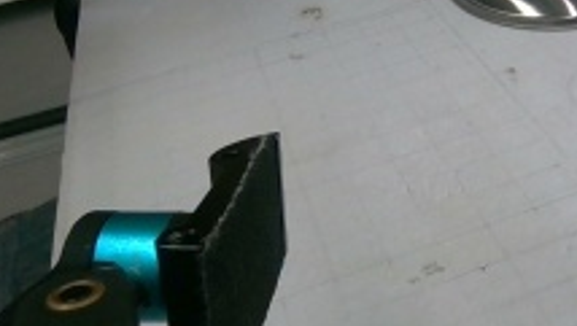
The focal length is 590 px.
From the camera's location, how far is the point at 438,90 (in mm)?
327

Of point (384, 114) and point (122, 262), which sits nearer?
point (122, 262)

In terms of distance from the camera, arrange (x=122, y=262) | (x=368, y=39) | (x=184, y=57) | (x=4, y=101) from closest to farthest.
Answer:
1. (x=122, y=262)
2. (x=368, y=39)
3. (x=184, y=57)
4. (x=4, y=101)

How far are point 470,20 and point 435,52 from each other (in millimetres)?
43

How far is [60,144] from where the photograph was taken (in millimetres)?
1507

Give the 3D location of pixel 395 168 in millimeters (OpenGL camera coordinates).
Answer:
(54, -3, -290)

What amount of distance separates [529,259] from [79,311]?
20.9 cm

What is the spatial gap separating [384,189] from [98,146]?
172 millimetres

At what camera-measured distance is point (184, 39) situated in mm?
429

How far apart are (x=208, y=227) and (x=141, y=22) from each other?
0.41 m

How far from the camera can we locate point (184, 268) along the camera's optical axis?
72mm

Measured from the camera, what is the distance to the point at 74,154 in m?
0.35

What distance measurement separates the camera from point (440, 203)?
267 millimetres

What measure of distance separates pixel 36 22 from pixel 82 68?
1753 mm

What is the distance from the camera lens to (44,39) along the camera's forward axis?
1.91 metres

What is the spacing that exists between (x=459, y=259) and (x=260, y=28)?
9.49 inches

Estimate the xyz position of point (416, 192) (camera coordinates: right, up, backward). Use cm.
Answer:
(6.2, -1.4, -27.5)

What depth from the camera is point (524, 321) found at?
0.21m

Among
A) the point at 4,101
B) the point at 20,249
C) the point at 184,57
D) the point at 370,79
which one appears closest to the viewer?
the point at 370,79

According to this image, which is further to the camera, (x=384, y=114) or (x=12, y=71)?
(x=12, y=71)

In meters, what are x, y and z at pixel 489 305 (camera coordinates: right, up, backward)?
(0.079, -0.057, -0.223)

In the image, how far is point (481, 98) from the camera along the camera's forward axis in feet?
1.03
